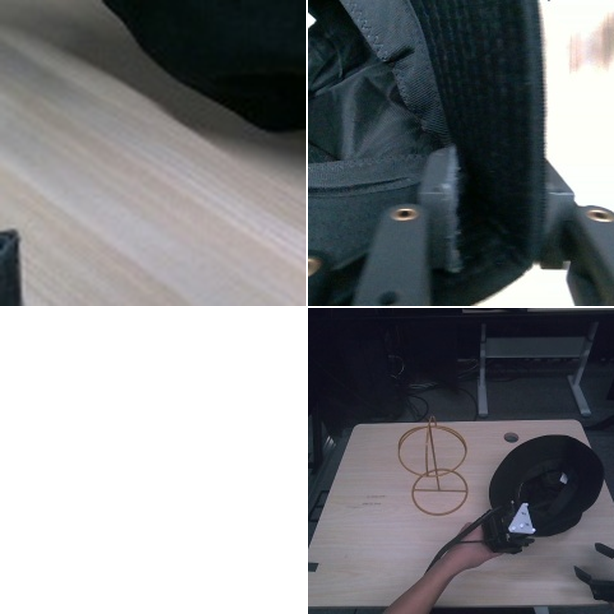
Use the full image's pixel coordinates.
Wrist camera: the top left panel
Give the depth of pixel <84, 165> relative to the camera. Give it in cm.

Around 20.0 centimetres

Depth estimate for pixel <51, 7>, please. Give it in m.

Around 0.271 metres

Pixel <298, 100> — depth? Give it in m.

Around 0.202 metres

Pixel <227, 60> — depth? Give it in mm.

Around 188 millimetres

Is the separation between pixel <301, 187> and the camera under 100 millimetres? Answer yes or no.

No

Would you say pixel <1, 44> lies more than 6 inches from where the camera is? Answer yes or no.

Yes

